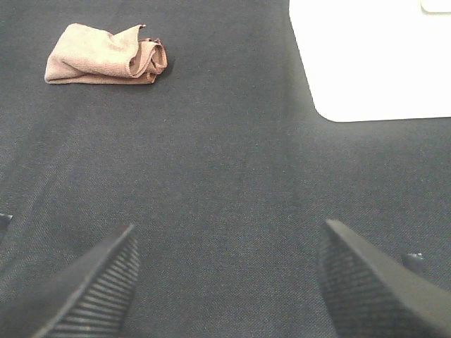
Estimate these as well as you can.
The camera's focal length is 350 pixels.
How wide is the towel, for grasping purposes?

around 83 mm

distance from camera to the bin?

around 492 mm

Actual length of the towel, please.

around 168 mm

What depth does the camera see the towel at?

around 518 mm

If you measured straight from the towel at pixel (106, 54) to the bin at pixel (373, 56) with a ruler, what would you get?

around 380 mm

